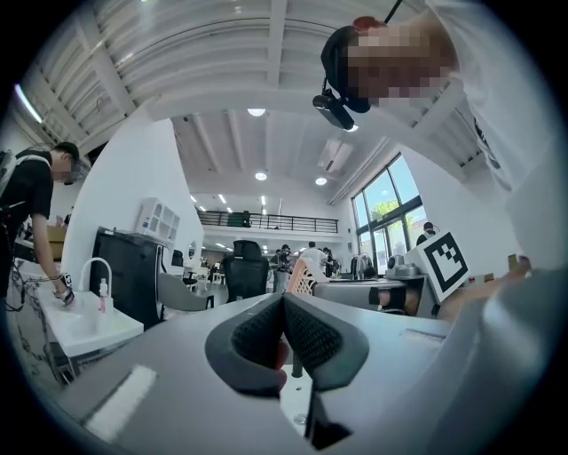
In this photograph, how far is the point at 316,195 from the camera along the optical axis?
22.476 ft

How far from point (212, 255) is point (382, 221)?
7589mm

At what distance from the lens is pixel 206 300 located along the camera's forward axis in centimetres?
91.0

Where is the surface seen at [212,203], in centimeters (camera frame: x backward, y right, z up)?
(-638.4, -369.1, 118.8)

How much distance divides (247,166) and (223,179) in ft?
4.483

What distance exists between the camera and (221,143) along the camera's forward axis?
485.8cm

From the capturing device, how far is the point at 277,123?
157.31 inches

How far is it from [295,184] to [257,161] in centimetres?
216.9

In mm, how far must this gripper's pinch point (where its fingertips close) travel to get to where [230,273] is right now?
1195

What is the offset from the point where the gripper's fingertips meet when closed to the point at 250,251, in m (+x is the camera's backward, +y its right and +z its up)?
(-1.029, -0.300, -0.165)

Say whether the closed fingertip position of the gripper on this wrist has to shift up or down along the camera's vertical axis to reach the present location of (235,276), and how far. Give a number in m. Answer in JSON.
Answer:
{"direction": "down", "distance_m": 0.391}

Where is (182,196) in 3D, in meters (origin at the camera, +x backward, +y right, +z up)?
(-2.826, -2.530, 0.750)

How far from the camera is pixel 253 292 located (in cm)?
108.1

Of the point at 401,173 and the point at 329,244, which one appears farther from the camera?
the point at 329,244

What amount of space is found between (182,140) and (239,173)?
3.048 meters

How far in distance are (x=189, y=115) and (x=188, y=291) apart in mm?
5614

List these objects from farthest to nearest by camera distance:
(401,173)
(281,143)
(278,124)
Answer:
(281,143)
(278,124)
(401,173)

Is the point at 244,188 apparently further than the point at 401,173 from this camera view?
Yes

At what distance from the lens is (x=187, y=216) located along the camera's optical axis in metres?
3.166

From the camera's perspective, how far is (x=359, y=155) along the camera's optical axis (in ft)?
14.499

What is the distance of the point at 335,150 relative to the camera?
4411 millimetres

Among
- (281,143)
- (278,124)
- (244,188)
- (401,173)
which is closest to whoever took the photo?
(401,173)

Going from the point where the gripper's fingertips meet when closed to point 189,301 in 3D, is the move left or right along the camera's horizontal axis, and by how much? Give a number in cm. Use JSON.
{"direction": "left", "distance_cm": 72.3}

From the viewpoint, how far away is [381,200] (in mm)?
4345

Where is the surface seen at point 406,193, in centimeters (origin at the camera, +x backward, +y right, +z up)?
(-323.1, 376.6, 104.1)

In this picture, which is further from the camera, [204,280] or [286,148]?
[286,148]

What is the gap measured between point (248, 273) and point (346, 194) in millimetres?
6361
